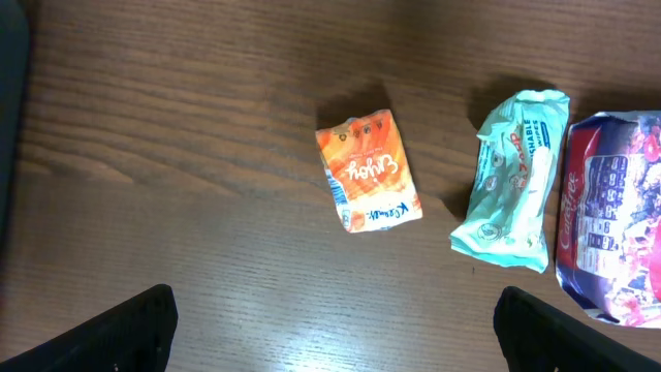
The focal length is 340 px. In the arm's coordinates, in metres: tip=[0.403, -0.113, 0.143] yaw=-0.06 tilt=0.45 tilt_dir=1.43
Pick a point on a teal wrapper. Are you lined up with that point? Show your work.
Teal wrapper: at (513, 180)
Spot straight below the gripper: (324, 231)
Gap right in the picture ≈ 0.117 m
Gap up in the picture ≈ 0.038 m
Picture right, in the arm's axes = (cos(yaw), sin(yaw)) = (cos(-0.06), sin(-0.06)) = (0.998, -0.060)
Picture up, in the arm's axes = (-sin(yaw), cos(yaw)) = (0.060, 0.998)
Move = gap right · picture right + gap up · picture up = 0.117 · (0.998, -0.060) + 0.038 · (0.060, 0.998) = (0.119, 0.031) m
New position = tip + move = (0.403, -0.113) + (0.119, 0.031) = (0.522, -0.082) m
Distance to move = √(0.119² + 0.031²) = 0.123 m
Lined up (within 0.02 m)? 0.123 ≥ 0.02, so no
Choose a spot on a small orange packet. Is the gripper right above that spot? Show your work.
Small orange packet: at (369, 171)
Spot straight below the gripper: (324, 231)
Gap right in the picture ≈ 0.026 m
Gap up in the picture ≈ 0.043 m
Picture right, in the arm's axes = (cos(yaw), sin(yaw)) = (cos(-0.06), sin(-0.06)) = (0.998, -0.060)
Picture up, in the arm's axes = (-sin(yaw), cos(yaw)) = (0.060, 0.998)
Move = gap right · picture right + gap up · picture up = 0.026 · (0.998, -0.060) + 0.043 · (0.060, 0.998) = (0.029, 0.041) m
New position = tip + move = (0.403, -0.113) + (0.029, 0.041) = (0.432, -0.072) m
Distance to move = √(0.029² + 0.041²) = 0.050 m
Lined up (within 0.02 m)? 0.050 ≥ 0.02, so no
